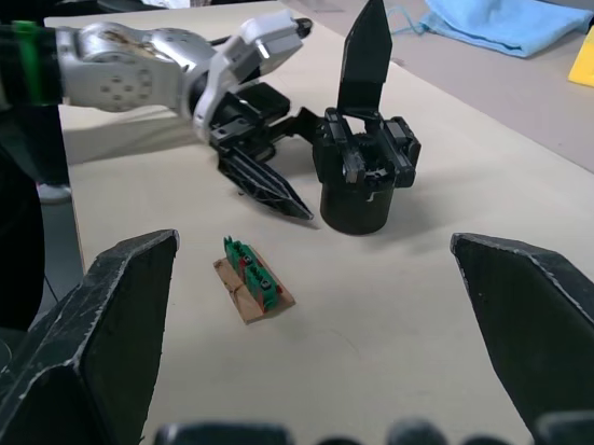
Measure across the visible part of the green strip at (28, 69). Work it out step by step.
Real size ~ 5.4 cm
Endpoints: (24, 22), (32, 103)
Size in the image = sqrt((32 - 24)**2 + (103 - 22)**2) = 81 px
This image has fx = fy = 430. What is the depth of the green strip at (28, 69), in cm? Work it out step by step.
Depth = focal length * real size / size in the image = 430 * 5.4 / 81 = 28.7 cm
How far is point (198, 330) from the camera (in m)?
0.211
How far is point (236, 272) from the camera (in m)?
0.236
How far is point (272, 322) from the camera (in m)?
0.216
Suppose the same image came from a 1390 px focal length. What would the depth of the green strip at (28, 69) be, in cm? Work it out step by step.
Depth = focal length * real size / size in the image = 1390 * 5.4 / 81 = 92.7 cm
